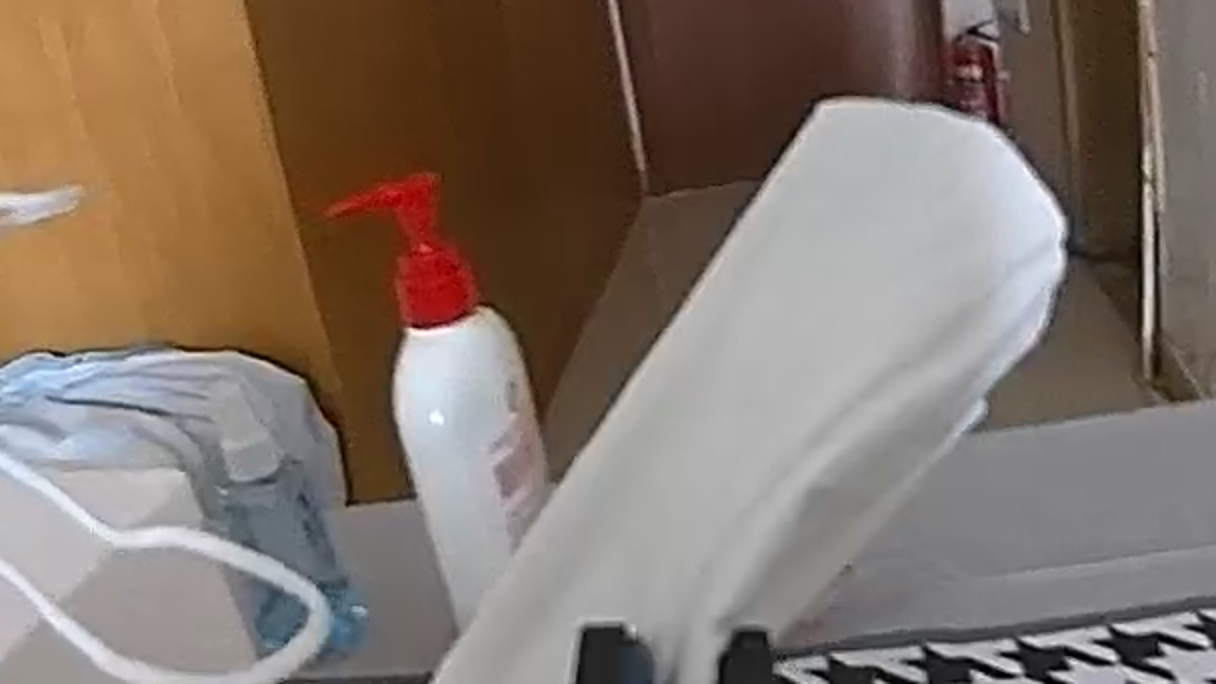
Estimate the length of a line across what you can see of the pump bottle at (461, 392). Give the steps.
Actual span: about 5.4 cm
Endpoints: (390, 413), (528, 373)
Span in pixels = sqrt((528 - 390)^2 + (413 - 373)^2) = 144 px
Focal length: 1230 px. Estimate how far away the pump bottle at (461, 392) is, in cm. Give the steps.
Depth = focal length * actual span / span in pixels = 1230 * 5.4 / 144 = 46.1 cm
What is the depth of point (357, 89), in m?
1.742
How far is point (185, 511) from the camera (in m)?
0.309
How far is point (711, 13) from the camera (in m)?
3.798
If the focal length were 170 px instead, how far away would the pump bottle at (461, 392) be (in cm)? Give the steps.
Depth = focal length * actual span / span in pixels = 170 * 5.4 / 144 = 6.4 cm
